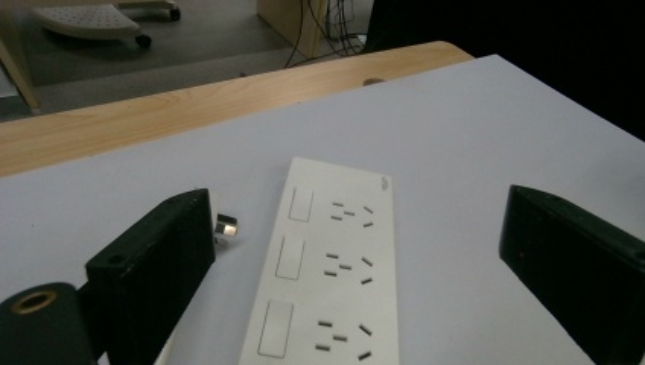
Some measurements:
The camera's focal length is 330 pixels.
the depth at the small metal plug near [225, 225]? (Unit: cm) Use a full sentence.
=> The z-distance from the camera to the small metal plug near [225, 225] is 22.5 centimeters.
Estimate the camera's range to the strip near [327, 274]. (Unit: cm) Use a full sentence.
=> The camera sees the strip near [327, 274] at a depth of 20.6 centimeters.
Which one is closer up, the surface at [289, 60] or the surface at [467, 285]? Use a full sentence.
=> Of the two, the surface at [289, 60] and the surface at [467, 285], the one nearest the camera is the surface at [467, 285].
Could you work out the distance between the small metal plug near [225, 225] and the strip near [327, 274]? (Unit: cm) Use a full sentence.
=> Measured in 3D, the distance from the small metal plug near [225, 225] to the strip near [327, 274] is 7.7 centimeters.
How far is the surface at [108, 43] to the surface at [268, 34]? (Unit: cm) Use a full sentence.
=> The vector from the surface at [108, 43] to the surface at [268, 34] has a length of 79.0 centimeters.
